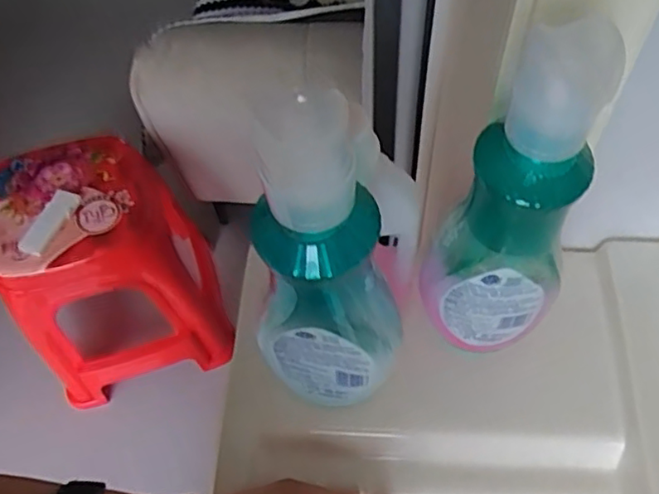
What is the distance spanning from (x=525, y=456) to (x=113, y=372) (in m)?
1.029

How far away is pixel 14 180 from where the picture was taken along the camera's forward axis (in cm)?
115.8

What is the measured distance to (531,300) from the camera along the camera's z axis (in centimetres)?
42.1

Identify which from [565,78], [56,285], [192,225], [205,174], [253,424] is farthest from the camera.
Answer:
[192,225]

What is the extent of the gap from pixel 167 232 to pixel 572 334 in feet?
3.226

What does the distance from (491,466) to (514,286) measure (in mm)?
159

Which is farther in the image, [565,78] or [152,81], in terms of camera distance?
[152,81]

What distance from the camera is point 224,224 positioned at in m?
1.627

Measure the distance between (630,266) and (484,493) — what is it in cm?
23.3

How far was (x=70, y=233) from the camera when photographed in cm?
109.4

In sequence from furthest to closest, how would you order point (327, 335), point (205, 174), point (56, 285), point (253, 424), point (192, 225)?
point (192, 225), point (205, 174), point (56, 285), point (253, 424), point (327, 335)

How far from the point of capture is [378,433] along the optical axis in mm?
479

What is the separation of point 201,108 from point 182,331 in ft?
1.550

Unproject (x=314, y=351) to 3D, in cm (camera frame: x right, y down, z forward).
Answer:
(-1.0, 7.0, 41.3)

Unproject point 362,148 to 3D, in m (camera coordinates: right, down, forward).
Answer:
(0.019, -0.056, 0.355)

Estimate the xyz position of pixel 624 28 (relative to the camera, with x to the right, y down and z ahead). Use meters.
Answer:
(0.159, -0.118, 0.327)

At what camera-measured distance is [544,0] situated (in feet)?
1.049

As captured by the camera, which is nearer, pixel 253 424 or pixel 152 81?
pixel 253 424

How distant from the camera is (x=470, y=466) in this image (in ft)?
1.544

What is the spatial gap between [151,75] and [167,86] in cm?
3.2

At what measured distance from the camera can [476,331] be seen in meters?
0.461

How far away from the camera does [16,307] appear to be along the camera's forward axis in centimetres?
112.1

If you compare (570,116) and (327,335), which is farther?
(327,335)
